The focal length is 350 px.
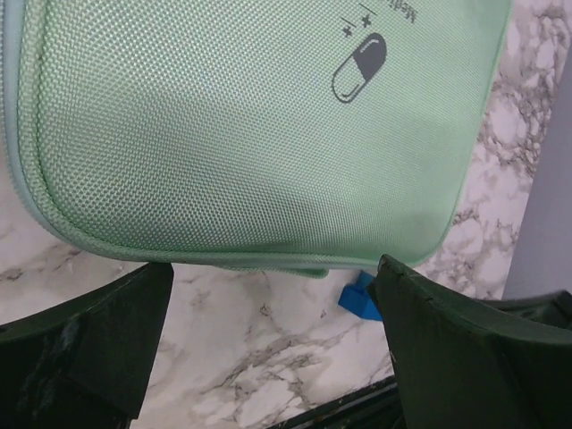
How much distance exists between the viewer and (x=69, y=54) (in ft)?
0.33

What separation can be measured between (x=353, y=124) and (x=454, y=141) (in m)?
0.09

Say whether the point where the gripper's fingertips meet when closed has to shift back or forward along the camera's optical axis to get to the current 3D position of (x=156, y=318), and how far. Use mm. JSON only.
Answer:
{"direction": "back", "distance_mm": 20}

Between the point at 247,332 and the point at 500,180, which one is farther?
the point at 500,180

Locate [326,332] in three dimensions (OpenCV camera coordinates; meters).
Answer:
(0.038, 0.112, 0.343)

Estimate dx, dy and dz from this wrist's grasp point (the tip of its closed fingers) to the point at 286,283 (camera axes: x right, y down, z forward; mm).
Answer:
(5, 36, 148)

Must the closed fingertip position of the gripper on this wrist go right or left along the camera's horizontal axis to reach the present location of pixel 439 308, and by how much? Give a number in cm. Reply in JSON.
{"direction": "right", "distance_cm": 4.4}

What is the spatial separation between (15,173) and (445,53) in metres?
0.20

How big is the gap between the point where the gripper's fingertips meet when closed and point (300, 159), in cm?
4.6

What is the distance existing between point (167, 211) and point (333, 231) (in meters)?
0.08

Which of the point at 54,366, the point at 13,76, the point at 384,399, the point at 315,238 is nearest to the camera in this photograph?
the point at 54,366

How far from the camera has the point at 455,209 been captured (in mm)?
242

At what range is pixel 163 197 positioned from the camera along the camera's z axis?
0.12 meters

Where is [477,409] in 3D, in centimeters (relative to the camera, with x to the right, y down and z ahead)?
(3.9, 3.9, 7.1)

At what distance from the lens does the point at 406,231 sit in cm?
21.0

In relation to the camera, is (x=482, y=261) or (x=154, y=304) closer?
(x=154, y=304)

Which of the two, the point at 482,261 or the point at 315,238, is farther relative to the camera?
the point at 482,261

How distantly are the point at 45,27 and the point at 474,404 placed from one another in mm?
142

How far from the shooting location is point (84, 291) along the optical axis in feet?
0.68

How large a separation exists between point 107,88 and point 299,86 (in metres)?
0.07

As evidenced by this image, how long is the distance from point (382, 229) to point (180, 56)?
0.13 meters

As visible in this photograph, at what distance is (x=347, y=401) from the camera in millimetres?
389

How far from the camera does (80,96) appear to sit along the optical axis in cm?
10.4

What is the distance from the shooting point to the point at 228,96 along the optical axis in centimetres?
12.8

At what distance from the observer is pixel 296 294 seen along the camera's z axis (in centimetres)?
30.7

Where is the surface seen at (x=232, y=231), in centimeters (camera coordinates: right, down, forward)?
(-2.2, 0.5, 14.0)

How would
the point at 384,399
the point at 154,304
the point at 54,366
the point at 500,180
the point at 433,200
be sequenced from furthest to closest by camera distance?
the point at 500,180 > the point at 384,399 > the point at 433,200 > the point at 154,304 > the point at 54,366
